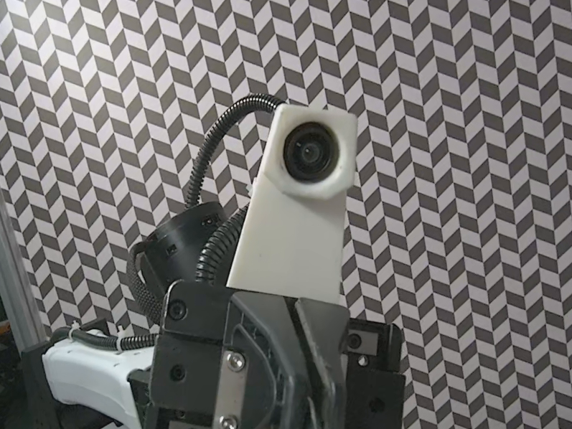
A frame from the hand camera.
Looking at the point at column 458, row 41 and the point at column 278, row 239, what sits nearer the lens is the point at column 278, row 239.
The z-distance from the camera to the point at column 435, row 341 is 717 millimeters.
The real-world distance between the point at column 435, row 341 and the point at column 424, row 395 is approximately 80 millimeters.
From the point at column 278, row 239 to the point at column 520, row 376 it is 683 millimeters.
